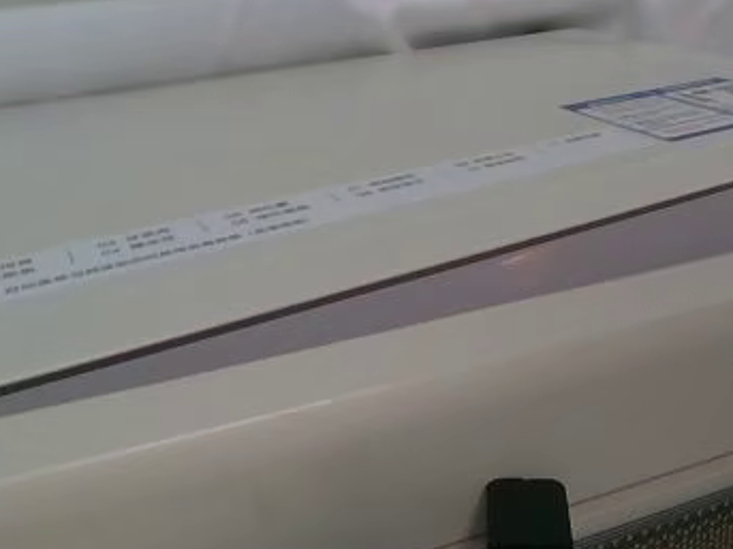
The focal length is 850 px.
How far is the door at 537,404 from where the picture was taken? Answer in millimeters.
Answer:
roughly 171mm
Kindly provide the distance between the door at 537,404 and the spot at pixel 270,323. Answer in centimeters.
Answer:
roughly 6.1cm
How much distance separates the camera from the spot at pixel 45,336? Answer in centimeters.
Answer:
roughly 19.3cm
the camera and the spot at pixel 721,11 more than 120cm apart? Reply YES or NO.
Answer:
NO
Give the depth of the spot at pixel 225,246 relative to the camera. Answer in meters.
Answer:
roughly 0.227m
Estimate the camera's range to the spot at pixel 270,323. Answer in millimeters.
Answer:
roughly 193mm
